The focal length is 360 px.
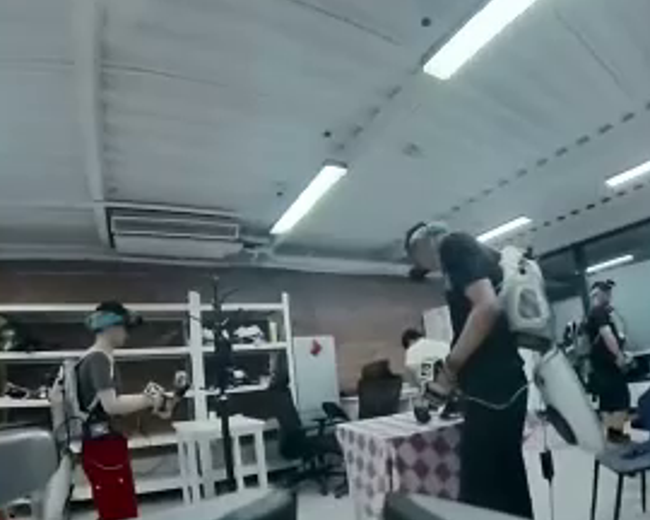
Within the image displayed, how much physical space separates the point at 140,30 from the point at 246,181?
1726 mm

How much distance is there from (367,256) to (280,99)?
11.045ft

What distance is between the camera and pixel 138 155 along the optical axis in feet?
8.821

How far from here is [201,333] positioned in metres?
3.443

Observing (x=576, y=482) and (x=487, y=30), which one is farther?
(x=576, y=482)

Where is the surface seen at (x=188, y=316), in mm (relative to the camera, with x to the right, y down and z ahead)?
(-1361, 543, 3448)

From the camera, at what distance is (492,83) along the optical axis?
2346 millimetres

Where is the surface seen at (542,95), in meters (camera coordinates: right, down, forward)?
(1.639, -1.309, 2.435)

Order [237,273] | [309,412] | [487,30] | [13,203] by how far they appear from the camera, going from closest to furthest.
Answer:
[487,30] → [13,203] → [309,412] → [237,273]

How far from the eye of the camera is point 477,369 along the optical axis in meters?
1.081

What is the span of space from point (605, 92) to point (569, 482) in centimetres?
307.4

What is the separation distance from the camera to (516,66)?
85.77 inches

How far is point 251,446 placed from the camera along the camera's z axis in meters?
3.368

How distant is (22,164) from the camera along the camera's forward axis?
238.7 cm

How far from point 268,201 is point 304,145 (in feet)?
3.090

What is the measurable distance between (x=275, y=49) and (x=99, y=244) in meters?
2.876

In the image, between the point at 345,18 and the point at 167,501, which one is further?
the point at 167,501

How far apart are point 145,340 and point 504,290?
3.450 metres

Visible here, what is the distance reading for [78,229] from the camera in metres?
3.396

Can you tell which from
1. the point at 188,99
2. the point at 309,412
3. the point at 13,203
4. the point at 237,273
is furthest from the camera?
the point at 237,273

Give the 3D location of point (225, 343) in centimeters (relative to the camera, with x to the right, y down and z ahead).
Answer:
(-62.9, 51.0, 217.0)

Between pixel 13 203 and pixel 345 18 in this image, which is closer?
pixel 345 18

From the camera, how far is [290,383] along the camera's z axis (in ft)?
12.167
